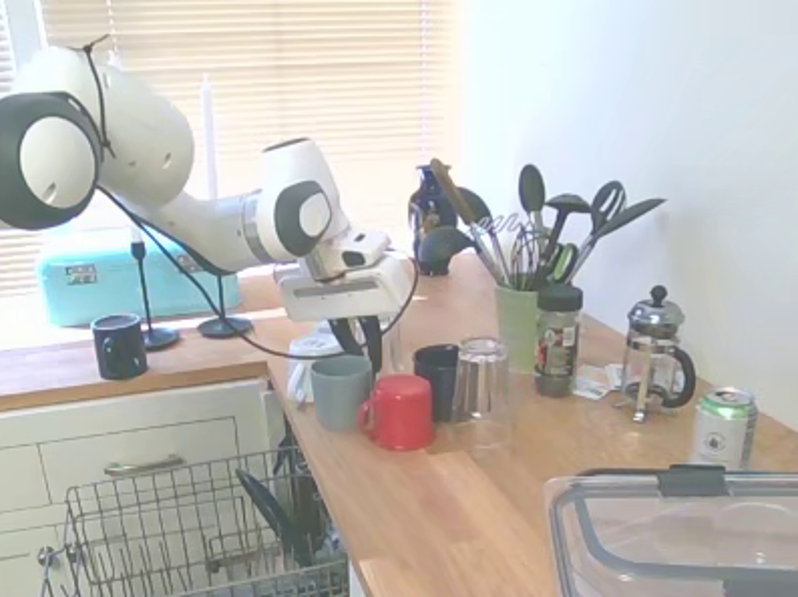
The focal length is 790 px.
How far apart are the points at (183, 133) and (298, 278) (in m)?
0.367
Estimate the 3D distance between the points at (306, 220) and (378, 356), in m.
0.273
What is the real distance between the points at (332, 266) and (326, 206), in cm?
8.7
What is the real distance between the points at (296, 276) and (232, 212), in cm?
17.4
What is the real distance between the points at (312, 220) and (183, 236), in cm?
15.8
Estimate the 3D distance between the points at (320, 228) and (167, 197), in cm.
23.2
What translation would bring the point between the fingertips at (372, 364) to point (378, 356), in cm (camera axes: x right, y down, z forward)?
0.8, -1.1, -1.7
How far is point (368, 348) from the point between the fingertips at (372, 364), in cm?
3.9
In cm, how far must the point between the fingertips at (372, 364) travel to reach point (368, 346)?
4.3
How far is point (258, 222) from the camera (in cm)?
94.6
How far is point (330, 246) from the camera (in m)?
1.040
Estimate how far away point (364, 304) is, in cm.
108.5
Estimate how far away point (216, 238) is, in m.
0.985
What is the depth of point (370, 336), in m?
1.124
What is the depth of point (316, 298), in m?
1.122
